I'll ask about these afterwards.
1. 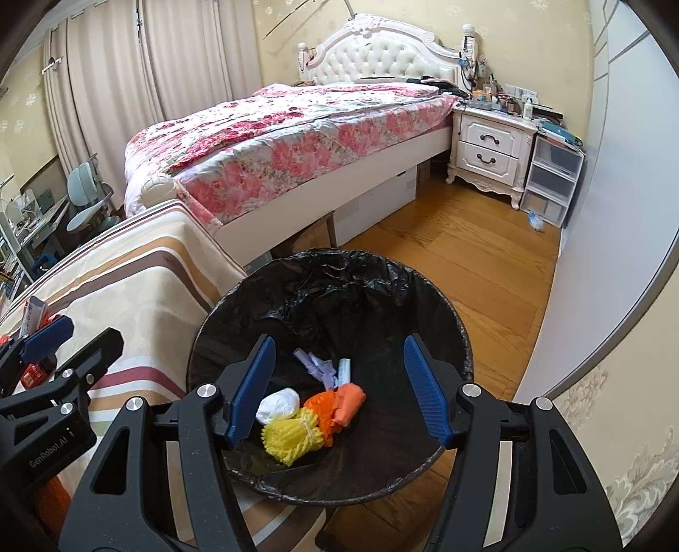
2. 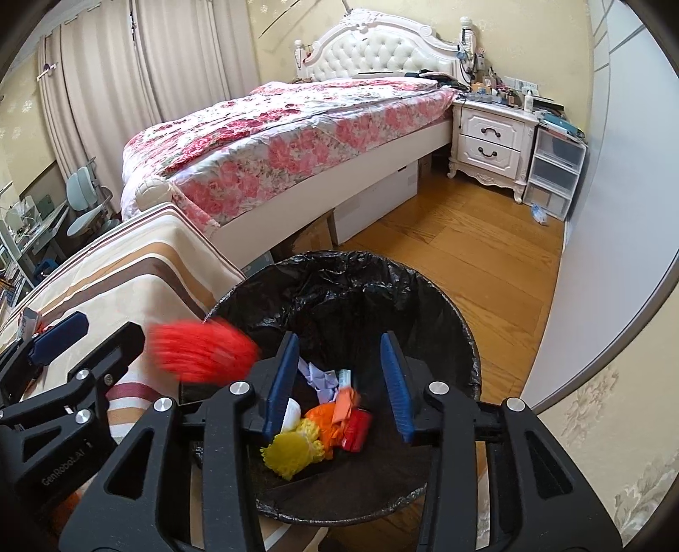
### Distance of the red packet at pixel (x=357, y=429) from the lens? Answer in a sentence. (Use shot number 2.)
The z-distance from the camera to the red packet at pixel (x=357, y=429) is 0.249 m.

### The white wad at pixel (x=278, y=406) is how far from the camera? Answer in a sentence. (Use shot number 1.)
The photo places the white wad at pixel (x=278, y=406) at a depth of 0.244 m.

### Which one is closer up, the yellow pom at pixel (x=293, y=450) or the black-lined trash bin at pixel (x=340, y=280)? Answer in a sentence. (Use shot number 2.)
Between the yellow pom at pixel (x=293, y=450) and the black-lined trash bin at pixel (x=340, y=280), the lens is nearest to the yellow pom.

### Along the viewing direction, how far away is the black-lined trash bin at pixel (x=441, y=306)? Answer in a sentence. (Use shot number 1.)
The range from the camera to the black-lined trash bin at pixel (x=441, y=306) is 0.245 m.

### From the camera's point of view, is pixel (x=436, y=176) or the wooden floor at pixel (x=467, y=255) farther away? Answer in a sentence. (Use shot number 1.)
Comparing the wooden floor at pixel (x=467, y=255) with pixel (x=436, y=176), the object at greater depth is pixel (x=436, y=176).

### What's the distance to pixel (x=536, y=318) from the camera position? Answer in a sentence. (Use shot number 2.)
Relative to the camera, pixel (x=536, y=318) sits at a depth of 0.774 m.

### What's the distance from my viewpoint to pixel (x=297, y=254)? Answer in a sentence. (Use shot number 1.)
The distance between the lens and pixel (x=297, y=254) is 0.311 m.

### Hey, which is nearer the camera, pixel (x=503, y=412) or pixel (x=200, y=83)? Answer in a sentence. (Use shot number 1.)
Between pixel (x=503, y=412) and pixel (x=200, y=83), the lens is nearest to pixel (x=503, y=412).

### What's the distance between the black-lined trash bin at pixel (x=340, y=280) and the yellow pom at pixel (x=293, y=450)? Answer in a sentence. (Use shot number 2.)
Going straight from the black-lined trash bin at pixel (x=340, y=280) to the yellow pom at pixel (x=293, y=450) covers 0.190 m.

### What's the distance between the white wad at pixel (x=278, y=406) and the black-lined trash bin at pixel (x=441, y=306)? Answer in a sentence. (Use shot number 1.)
In the real scene, the white wad at pixel (x=278, y=406) and the black-lined trash bin at pixel (x=441, y=306) are separated by 0.197 m, point to point.

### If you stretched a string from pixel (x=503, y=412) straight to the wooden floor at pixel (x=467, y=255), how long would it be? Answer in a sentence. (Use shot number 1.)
distance from pixel (x=503, y=412) to the wooden floor at pixel (x=467, y=255) is roughly 1.172 m

